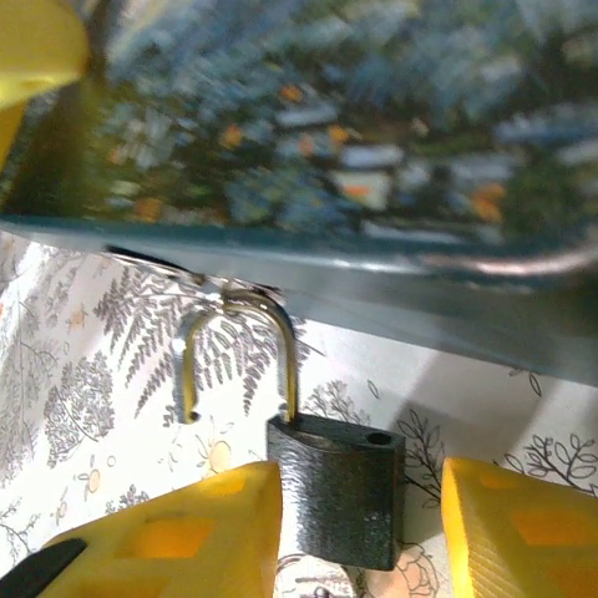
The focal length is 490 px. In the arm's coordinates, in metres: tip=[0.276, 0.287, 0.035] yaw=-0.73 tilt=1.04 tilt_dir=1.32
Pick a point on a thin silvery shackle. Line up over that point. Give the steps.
Thin silvery shackle: at (234, 355)
Where the gripper would land: (388, 486)
Offset right in the picture ≈ -0.070 m
Offset up in the picture ≈ 0.046 m
Picture right, in the arm's axes = (cos(yaw), sin(yaw)) = (cos(-0.73), sin(-0.73)) = (0.745, -0.667)
Picture up, in the arm's axes = (-sin(yaw), cos(yaw)) = (0.667, 0.745)
Move = offset right × picture right + offset up × picture up = -0.070 × (0.745, -0.667) + 0.046 × (0.667, 0.745) = (-0.021, 0.081) m
Target = tip + move = (0.276, 0.287) + (-0.021, 0.081) = (0.255, 0.368) m
Length of the move = √((-0.021)² + 0.081²) = 0.084 m
Already lined up (within 0.02 m)? 0.084 ≥ 0.02, so no
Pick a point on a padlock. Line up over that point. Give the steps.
Padlock: at (334, 492)
Where the gripper would land: (388, 486)
Offset right in the picture ≈ -0.012 m
Offset up in the picture ≈ 0.000 m
Picture right, in the arm's axes = (cos(yaw), sin(yaw)) = (cos(-0.73), sin(-0.73)) = (0.745, -0.667)
Picture up, in the arm's axes = (-sin(yaw), cos(yaw)) = (0.667, 0.745)
Move = offset right × picture right + offset up × picture up = -0.012 × (0.745, -0.667) + 0.000 × (0.667, 0.745) = (-0.009, 0.008) m
Target = tip + move = (0.276, 0.287) + (-0.009, 0.008) = (0.267, 0.295) m
Length of the move = √((-0.009)² + 0.008²) = 0.012 m
Already lined up (within 0.02 m)? 0.012 < 0.02, so yes
